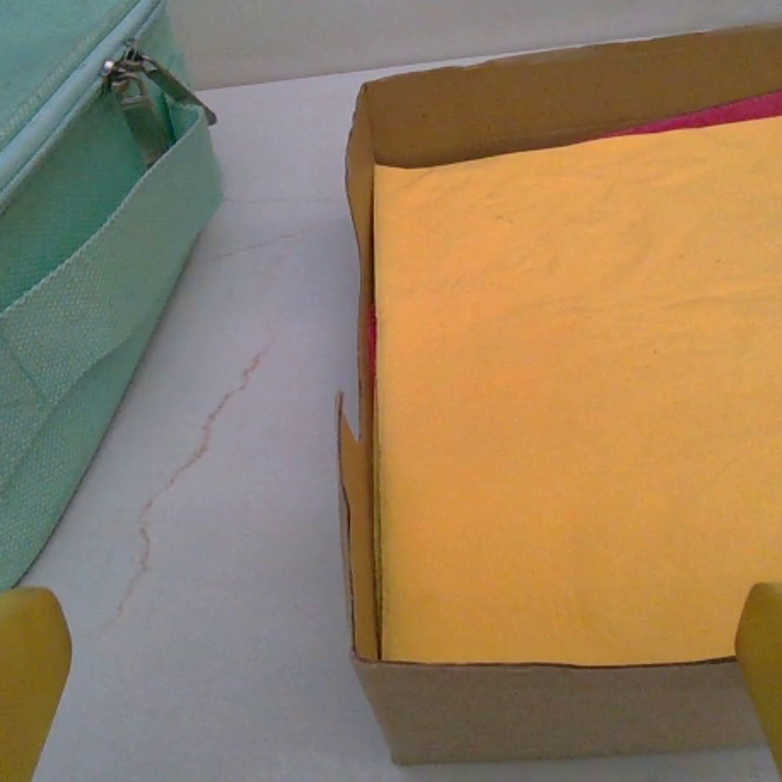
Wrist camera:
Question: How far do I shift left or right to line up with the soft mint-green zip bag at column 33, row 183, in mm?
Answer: left by 97

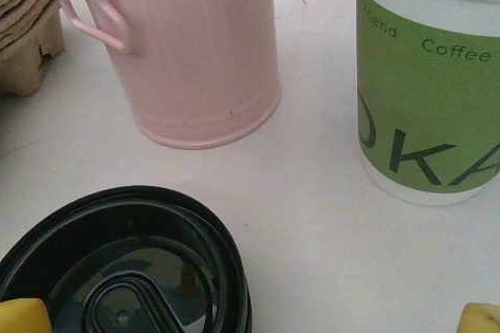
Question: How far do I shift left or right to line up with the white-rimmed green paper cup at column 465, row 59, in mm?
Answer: right by 61

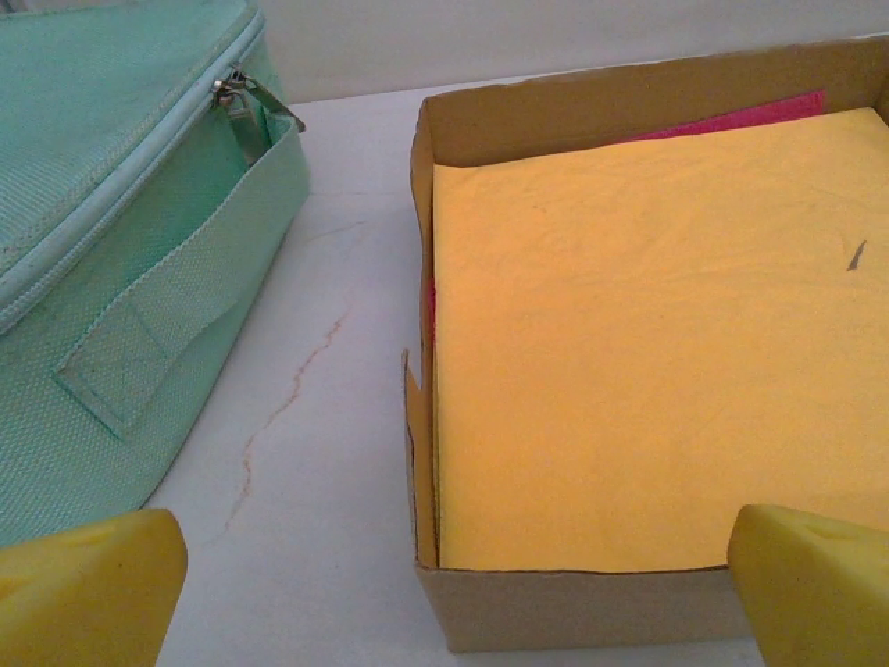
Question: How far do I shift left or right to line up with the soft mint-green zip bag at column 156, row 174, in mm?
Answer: left by 97

